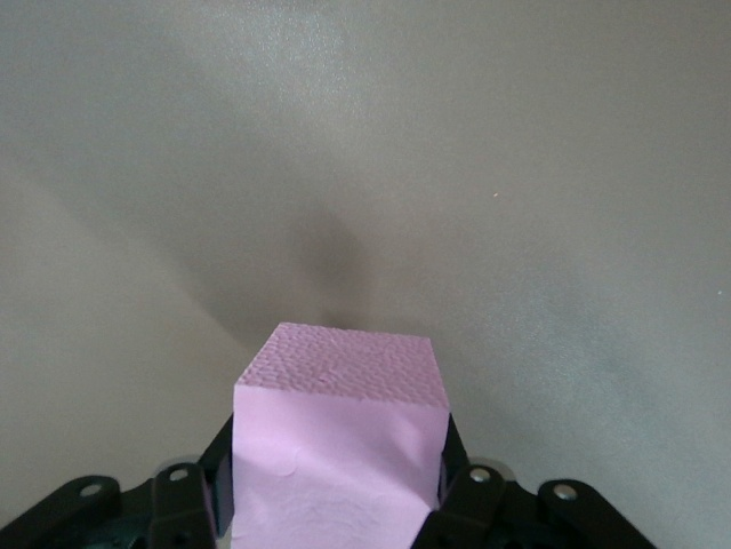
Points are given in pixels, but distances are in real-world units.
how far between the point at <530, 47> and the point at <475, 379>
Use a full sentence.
Measured in 3D, the distance from the point at <530, 47> to the point at <475, 379> is 168 millimeters.
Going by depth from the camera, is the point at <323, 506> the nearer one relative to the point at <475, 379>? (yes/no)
yes
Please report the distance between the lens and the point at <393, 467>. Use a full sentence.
The estimated depth of the point at <393, 467> from the camera is 126 millimeters.
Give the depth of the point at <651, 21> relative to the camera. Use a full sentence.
The point at <651, 21> sits 198 millimeters from the camera.
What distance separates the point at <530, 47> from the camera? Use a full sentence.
The distance between the lens and the point at <530, 47> is 203 millimeters.
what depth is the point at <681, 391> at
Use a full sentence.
From the lens, the point at <681, 391> is about 242 millimeters away.
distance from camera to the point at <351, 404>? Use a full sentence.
The distance between the lens and the point at <351, 404> is 123 millimeters.
